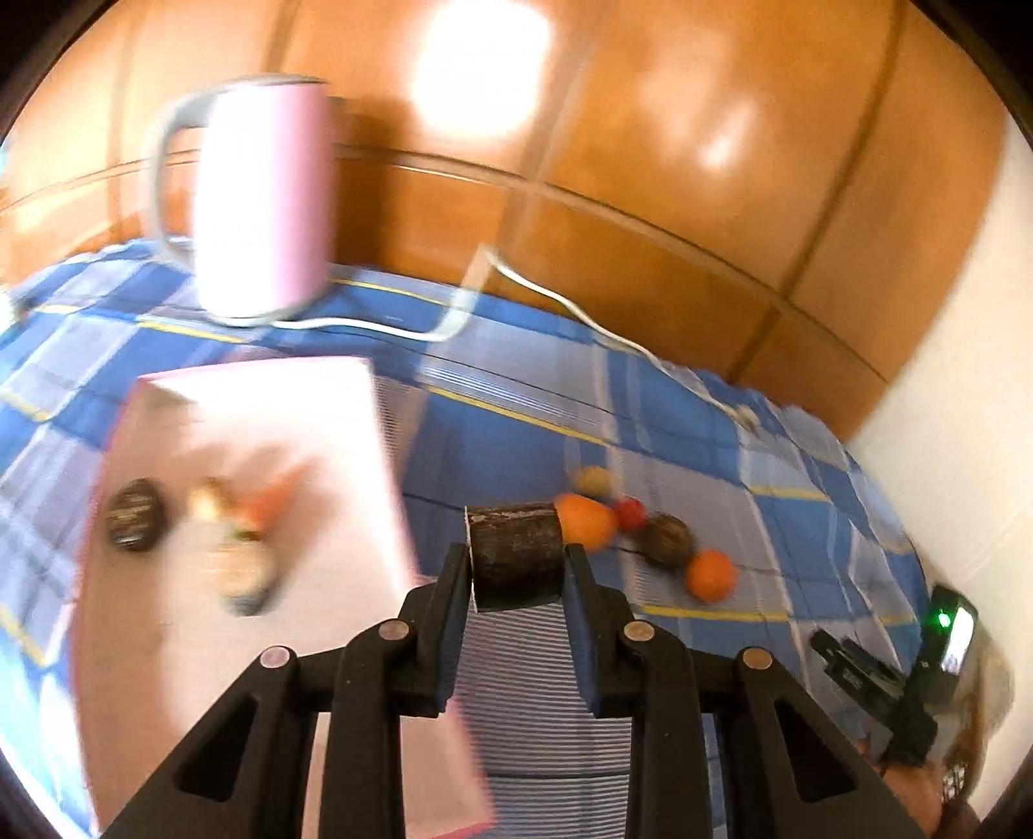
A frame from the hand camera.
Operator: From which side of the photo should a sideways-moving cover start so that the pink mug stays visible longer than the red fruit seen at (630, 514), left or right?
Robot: right
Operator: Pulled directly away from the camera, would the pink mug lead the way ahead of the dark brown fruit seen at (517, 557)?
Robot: yes
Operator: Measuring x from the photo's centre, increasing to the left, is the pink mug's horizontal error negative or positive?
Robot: positive
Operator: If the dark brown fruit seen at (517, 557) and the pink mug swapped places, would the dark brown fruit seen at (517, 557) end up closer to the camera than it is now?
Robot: no
